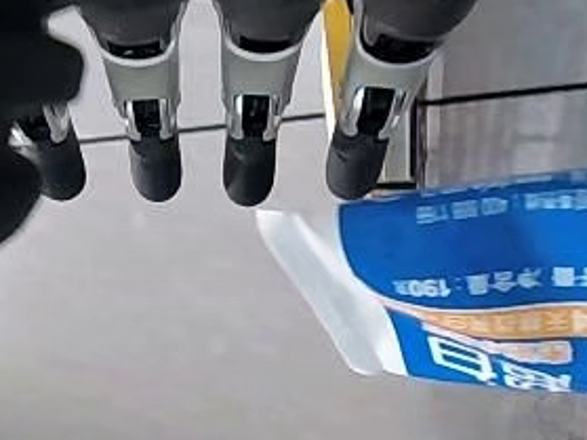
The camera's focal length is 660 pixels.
[INFO] measured depth of pixel (x=257, y=55): 16.0 cm
[INFO] pixel (x=381, y=207) depth value: 16.1 cm
[INFO] d(pixel (x=257, y=55), pixel (x=484, y=314)): 7.7 cm
[INFO] camera range gap pixel (x=575, y=337) over pixel (x=274, y=1): 6.5 cm
[INFO] pixel (x=484, y=314) camera range: 15.3 cm
[INFO] camera proximity pixel (x=19, y=95) vs pixel (x=520, y=192): pixel (x=19, y=95)
